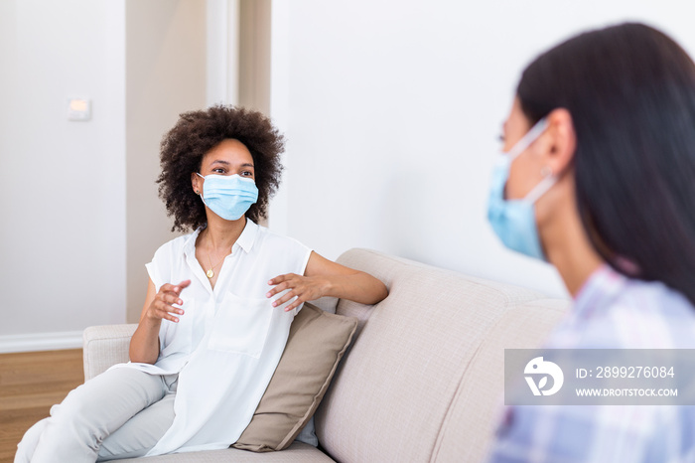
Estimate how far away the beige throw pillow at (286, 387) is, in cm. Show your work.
Endpoints: (331, 313), (262, 452)
True size: about 35.6 cm
Size in pixels = sqrt((331 - 262)^2 + (452 - 313)^2) = 155 px
Focal length: about 670 px
Depth = focal length * true size / size in pixels = 670 * 35.6 / 155 = 153.9 cm
